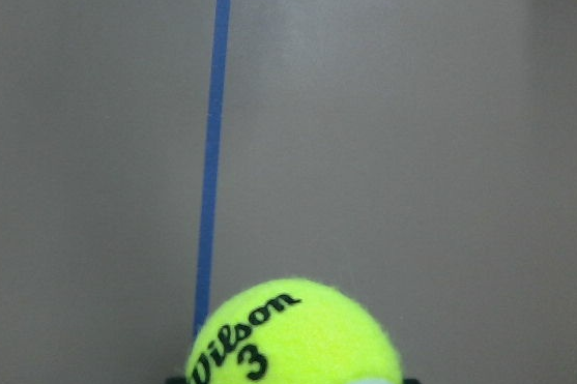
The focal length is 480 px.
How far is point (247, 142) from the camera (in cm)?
34.9
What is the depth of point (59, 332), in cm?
33.2
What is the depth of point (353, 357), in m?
0.134
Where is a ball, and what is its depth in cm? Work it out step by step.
Pixel: (286, 333)
Edges: (199, 333), (384, 333)
Size in pixels = 384 - 199 = 185 px
True size ≈ 5.8 cm
Depth = focal length · true size / size in pixels = 480 · 5.8 / 185 = 15.0 cm
